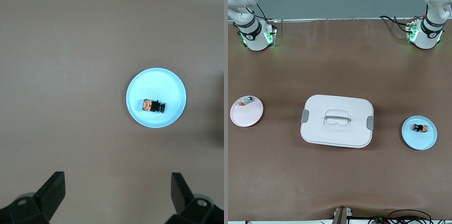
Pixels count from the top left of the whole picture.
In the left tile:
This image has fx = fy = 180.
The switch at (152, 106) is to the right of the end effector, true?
yes
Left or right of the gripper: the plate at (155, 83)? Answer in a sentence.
From the hand's current position, the plate at (155, 83) is to the right.
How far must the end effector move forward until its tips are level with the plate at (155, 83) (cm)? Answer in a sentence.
The fingertips would draw even with the plate at (155, 83) after a forward move of 41.9cm.
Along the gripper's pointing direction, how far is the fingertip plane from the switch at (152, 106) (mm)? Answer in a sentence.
The along-axis distance from the fingertips to the switch at (152, 106) works out to 393mm.
